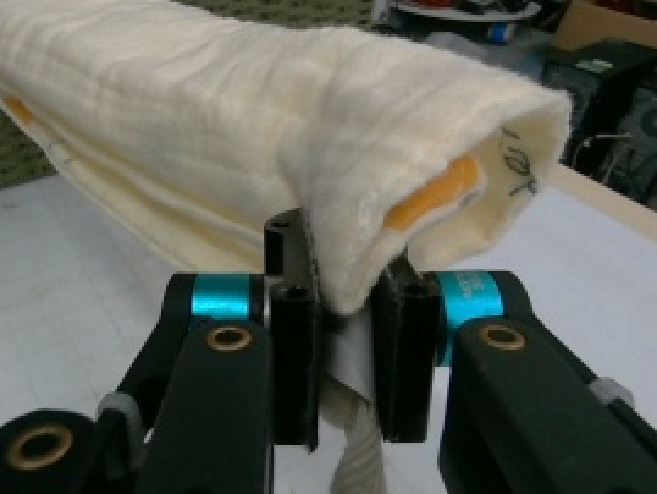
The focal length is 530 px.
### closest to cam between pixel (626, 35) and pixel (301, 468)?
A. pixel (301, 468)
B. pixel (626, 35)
A

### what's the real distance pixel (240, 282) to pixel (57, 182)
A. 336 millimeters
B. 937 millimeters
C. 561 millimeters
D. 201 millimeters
A

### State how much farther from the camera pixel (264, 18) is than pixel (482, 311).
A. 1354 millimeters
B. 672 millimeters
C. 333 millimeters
C

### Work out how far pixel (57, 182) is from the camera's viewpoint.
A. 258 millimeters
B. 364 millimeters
B

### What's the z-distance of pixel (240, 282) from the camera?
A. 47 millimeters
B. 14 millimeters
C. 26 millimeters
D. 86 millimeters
D

